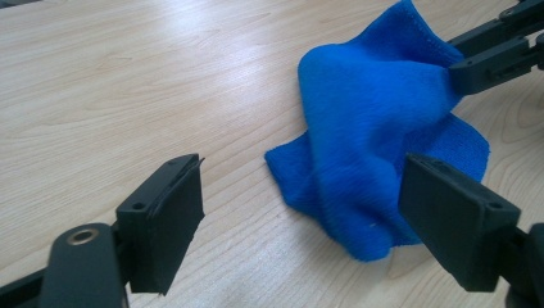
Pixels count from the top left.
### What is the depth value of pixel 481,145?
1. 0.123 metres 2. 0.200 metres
2

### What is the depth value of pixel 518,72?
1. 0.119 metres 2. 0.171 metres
2

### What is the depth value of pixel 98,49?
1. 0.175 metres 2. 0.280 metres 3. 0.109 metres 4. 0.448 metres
2

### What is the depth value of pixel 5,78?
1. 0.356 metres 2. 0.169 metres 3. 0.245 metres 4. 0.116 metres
3

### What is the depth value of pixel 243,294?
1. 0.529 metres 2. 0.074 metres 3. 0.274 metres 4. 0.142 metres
4

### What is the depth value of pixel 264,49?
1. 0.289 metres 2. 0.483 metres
1

